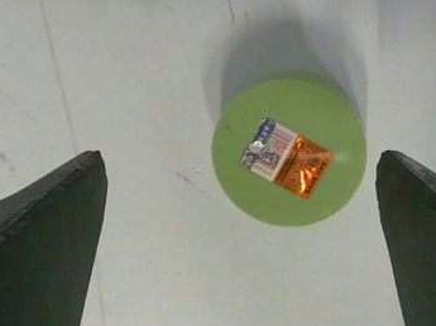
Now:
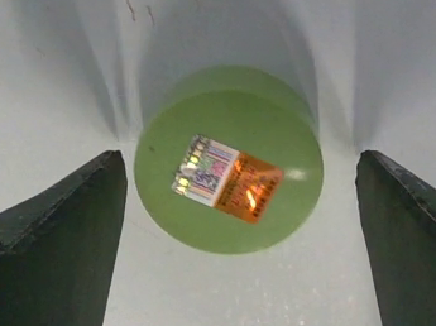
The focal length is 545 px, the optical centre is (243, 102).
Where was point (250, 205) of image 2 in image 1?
[304, 182]
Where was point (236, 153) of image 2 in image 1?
[296, 136]
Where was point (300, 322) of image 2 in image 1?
[337, 308]
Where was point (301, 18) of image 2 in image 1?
[362, 33]
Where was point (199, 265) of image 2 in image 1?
[254, 241]
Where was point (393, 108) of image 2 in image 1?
[434, 116]
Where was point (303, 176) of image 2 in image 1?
[349, 160]
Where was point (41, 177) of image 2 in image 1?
[136, 146]
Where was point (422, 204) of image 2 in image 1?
on the gripper
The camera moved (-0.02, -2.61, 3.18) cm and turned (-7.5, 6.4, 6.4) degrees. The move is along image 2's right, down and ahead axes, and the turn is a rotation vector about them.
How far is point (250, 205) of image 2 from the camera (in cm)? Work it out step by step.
Same point in image 1: (304, 182)
Lens distortion: small
Without the rotation = (304, 182) rotated by (7.5, -6.4, -6.4) degrees = (247, 106)
Parallax in y = 106 - 205 = -99 px
Pixels from centre = 106 - 102 = 4 px
Depth = (focal length × move down - pixels from centre × move ahead) / parallax = (545 × (-2.61) - 4 × 3.18) / (-99) = (-1422.45 - 12.72) / (-99) = -1435.17 / (-99) = 14.5 cm
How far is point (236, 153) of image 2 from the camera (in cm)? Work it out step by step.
Same point in image 1: (296, 136)
Lens distortion: small
Without the rotation = (296, 136) rotated by (7.5, -6.4, -6.4) degrees = (234, 62)
Parallax in y = 62 - 153 = -91 px
Pixels from centre = 62 - 102 = -40 px
Depth = (focal length × move down - pixels from centre × move ahead) / parallax = (545 × (-2.61) - (-40) × 3.18) / (-91) = (-1422.45 - (-127.2)) / (-91) = -1295.25 / (-91) = 14.2 cm
